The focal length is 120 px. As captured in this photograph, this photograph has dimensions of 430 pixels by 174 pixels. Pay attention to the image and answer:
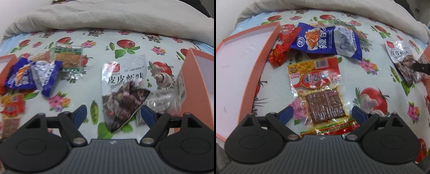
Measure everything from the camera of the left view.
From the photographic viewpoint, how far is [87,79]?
0.301m

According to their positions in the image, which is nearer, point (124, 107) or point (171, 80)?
point (124, 107)

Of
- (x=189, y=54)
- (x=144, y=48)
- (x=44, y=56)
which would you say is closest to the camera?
(x=189, y=54)

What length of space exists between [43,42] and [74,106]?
37.8 centimetres

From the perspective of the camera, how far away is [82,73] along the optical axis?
316 mm

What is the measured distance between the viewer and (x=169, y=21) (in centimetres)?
41.8

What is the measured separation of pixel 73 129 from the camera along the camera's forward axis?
7.0 centimetres

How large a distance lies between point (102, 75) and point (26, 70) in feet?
0.702

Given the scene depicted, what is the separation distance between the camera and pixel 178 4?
0.516 metres

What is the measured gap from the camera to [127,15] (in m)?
0.437

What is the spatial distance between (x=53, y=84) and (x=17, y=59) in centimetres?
24.4

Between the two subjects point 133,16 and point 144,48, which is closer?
point 144,48

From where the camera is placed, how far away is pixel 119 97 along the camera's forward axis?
234 millimetres

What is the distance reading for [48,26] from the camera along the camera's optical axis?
0.508 meters

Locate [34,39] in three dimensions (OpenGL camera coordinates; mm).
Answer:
(-381, 233, -485)

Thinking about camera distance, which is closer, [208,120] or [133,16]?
[208,120]

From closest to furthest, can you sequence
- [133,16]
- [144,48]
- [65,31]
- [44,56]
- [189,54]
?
[189,54] → [44,56] → [144,48] → [133,16] → [65,31]

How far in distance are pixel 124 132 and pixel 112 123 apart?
0.029m

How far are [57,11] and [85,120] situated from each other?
1.964 ft

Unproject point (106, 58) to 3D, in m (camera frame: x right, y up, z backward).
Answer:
(-0.003, 0.089, -0.356)

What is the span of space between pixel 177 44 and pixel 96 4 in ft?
1.677

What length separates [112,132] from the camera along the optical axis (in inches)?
8.14

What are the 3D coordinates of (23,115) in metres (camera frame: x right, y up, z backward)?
(-0.198, -0.072, -0.222)
